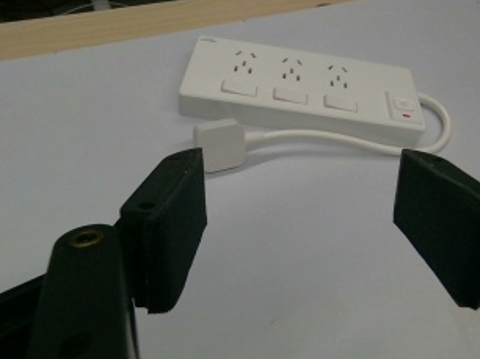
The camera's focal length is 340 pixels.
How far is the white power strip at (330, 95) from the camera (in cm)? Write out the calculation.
Actual size ~ 20.7 cm
Endpoints: (186, 74), (418, 108)
Size in pixels = sqrt((418 - 186)**2 + (108 - 74)**2) = 234 px
Distance from the camera = focal length * actual size / size in pixels = 340 * 20.7 / 234 = 30.1 cm
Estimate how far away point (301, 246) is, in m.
0.239
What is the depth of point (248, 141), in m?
0.263
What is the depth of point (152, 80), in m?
0.319
